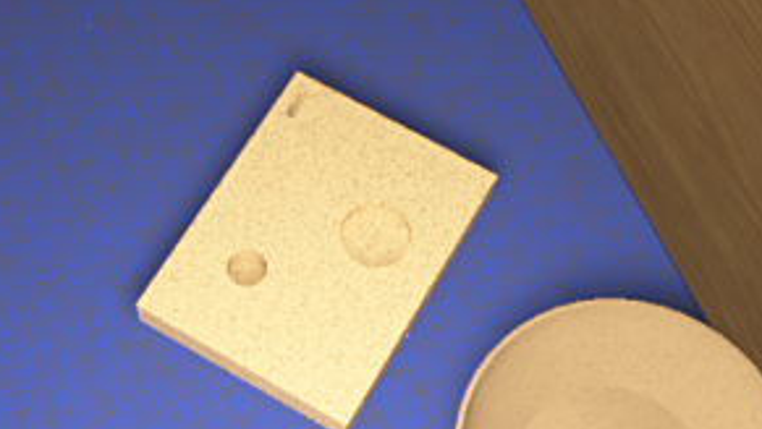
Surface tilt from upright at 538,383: 50 deg
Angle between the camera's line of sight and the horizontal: 65 deg
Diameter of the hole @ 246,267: 0.020 m
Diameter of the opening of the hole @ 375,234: 0.035 m
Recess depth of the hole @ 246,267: 0.016 m
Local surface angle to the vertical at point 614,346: 46 deg
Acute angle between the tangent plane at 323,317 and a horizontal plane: 0 deg
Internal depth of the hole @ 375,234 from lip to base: 0.008 m
